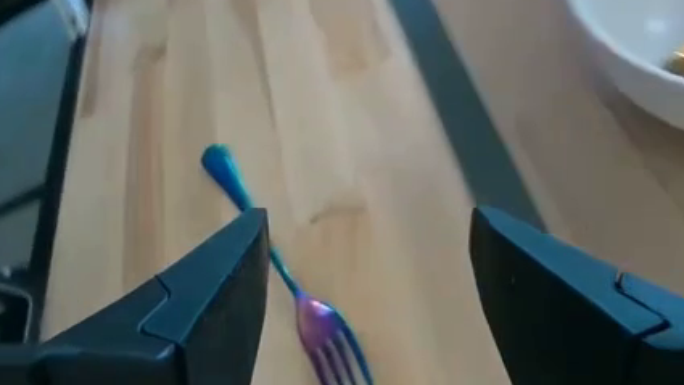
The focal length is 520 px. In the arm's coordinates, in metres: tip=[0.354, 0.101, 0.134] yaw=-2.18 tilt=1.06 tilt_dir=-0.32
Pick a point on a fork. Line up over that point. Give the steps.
Fork: pixel (325, 335)
Where the gripper would land: (518, 373)
Error right in the picture ≈ -0.085 m
Error up in the picture ≈ 0.025 m
Picture right, in the arm's axes = (cos(yaw), sin(yaw)) = (cos(-2.18), sin(-2.18)) = (-0.572, -0.820)
Picture up, in the arm's axes = (-sin(yaw), cos(yaw)) = (0.820, -0.572)
Move = error right × picture right + error up × picture up = -0.085 × (-0.572, -0.820) + 0.025 × (0.820, -0.572) = (0.069, 0.055) m
New position = tip + move = (0.354, 0.101) + (0.069, 0.055) = (0.423, 0.156) m
Length of the move = √(0.069² + 0.055²) = 0.088 m
Lined up to begin with (within 0.02 m)? 0.088 ≥ 0.02, so no
